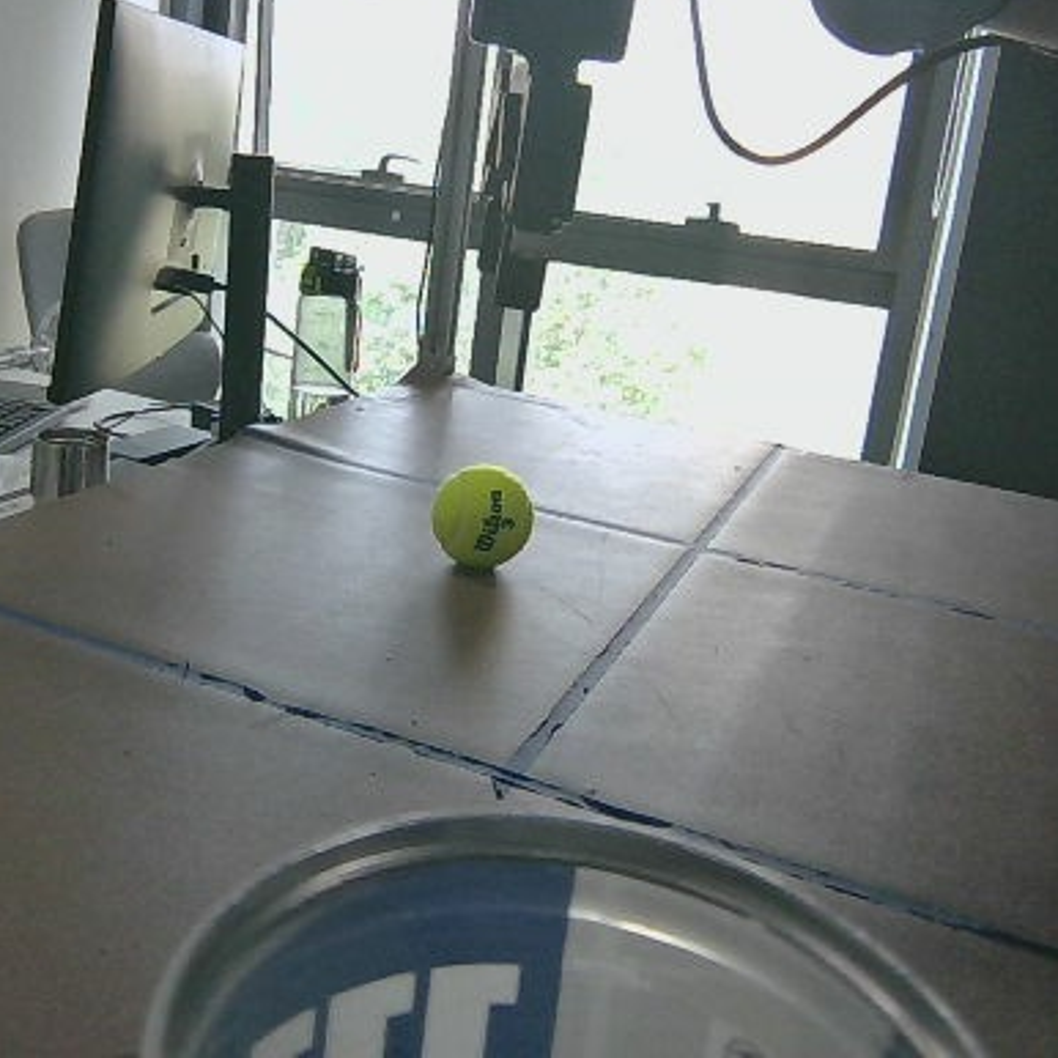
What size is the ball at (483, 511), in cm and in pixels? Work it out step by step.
True span: about 6.6 cm
Endpoints: (483, 467), (483, 568)
Span in the image = 568 - 467 = 101 px
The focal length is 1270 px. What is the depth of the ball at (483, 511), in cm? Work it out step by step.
Depth = focal length * true span / span in the image = 1270 * 6.6 / 101 = 83.0 cm
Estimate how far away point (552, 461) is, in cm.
114.0
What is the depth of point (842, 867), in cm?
53.9
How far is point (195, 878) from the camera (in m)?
0.481
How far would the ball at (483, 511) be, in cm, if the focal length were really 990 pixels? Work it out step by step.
Depth = focal length * true span / span in the image = 990 * 6.6 / 101 = 64.7 cm
